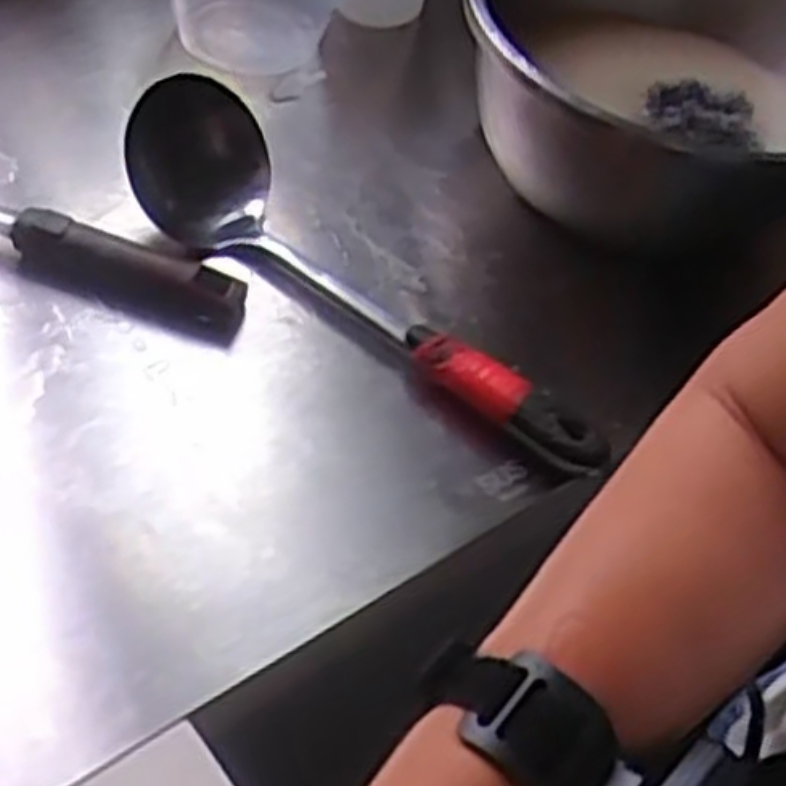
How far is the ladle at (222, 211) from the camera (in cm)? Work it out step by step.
Edge pixels: (154, 82), (570, 473)
Physical size ≈ 28.7 cm
Size in pixels = √((570 − 154)² + (473 − 82)²) = 571 px
Focal length ≈ 1160 px
Depth = focal length × physical size ÷ size in pixels = 1160 × 28.7 ÷ 571 = 58.3 cm
